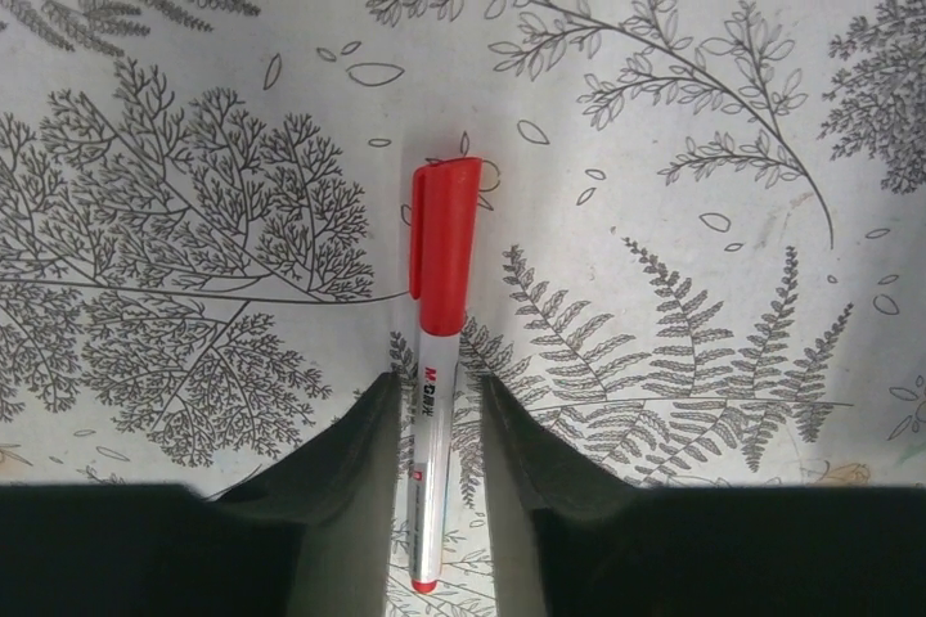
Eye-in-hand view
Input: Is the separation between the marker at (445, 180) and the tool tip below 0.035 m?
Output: No.
